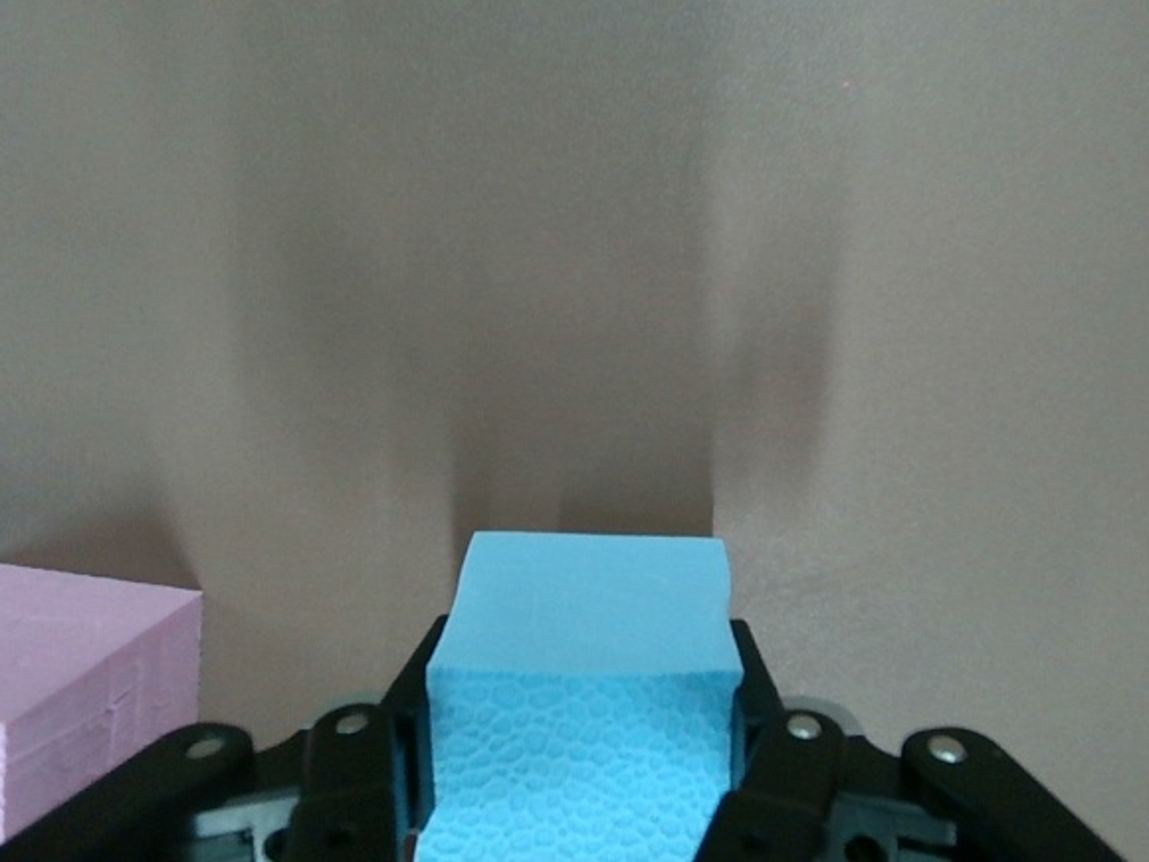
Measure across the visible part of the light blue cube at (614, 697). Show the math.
Actual span ≈ 5.2 cm
Edge pixels: (426, 697), (741, 697)
Span in the image = 741 − 426 = 315 px
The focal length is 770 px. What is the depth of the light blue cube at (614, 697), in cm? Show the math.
Distance = focal length × actual span / span in the image = 770 × 5.2 / 315 = 12.7 cm
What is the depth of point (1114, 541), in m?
0.190
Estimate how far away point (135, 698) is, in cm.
17.8
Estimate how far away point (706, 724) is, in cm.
12.6
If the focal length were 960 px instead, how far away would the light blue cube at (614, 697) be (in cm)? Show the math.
Distance = focal length × actual span / span in the image = 960 × 5.2 / 315 = 15.8 cm
